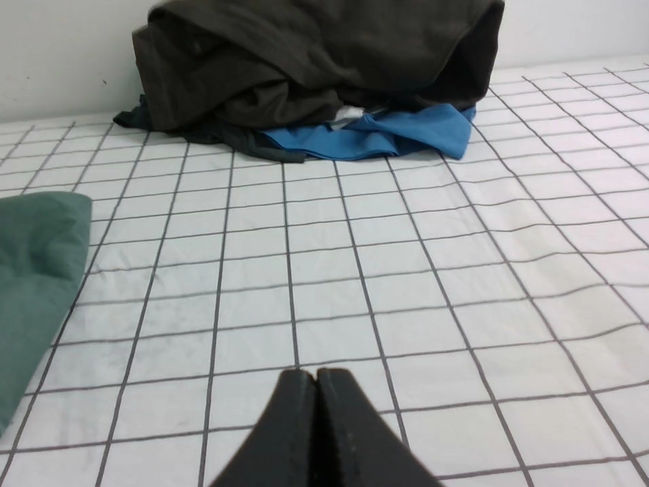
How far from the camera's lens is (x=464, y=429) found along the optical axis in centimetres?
29.5

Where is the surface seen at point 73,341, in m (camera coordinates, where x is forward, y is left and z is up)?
(0.370, 0.154, -0.060)

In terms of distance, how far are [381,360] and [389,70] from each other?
0.326 meters

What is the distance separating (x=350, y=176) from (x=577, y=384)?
281 mm

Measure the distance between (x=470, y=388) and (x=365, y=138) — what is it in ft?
1.043

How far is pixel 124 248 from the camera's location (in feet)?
1.510

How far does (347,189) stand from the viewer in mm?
520

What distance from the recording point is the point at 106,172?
1.930 ft

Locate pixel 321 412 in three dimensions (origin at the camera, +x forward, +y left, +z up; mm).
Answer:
(97, 0, -27)

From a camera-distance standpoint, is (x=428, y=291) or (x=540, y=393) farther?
(x=428, y=291)

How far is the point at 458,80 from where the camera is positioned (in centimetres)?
59.4

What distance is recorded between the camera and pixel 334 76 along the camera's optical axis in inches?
23.21

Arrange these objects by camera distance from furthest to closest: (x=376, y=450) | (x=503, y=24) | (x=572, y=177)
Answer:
1. (x=503, y=24)
2. (x=572, y=177)
3. (x=376, y=450)

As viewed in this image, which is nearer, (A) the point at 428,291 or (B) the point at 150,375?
(B) the point at 150,375

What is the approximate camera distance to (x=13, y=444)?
11.96 inches

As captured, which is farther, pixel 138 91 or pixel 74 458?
pixel 138 91

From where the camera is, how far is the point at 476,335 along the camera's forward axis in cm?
35.2

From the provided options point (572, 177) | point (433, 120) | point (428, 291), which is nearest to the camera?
point (428, 291)

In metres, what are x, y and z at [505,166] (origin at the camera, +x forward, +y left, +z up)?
(0.534, -0.154, 0.065)

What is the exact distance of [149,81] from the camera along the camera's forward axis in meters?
0.638

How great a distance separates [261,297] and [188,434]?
0.114 meters

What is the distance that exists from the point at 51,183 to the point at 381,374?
0.402m

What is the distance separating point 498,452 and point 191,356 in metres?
0.173
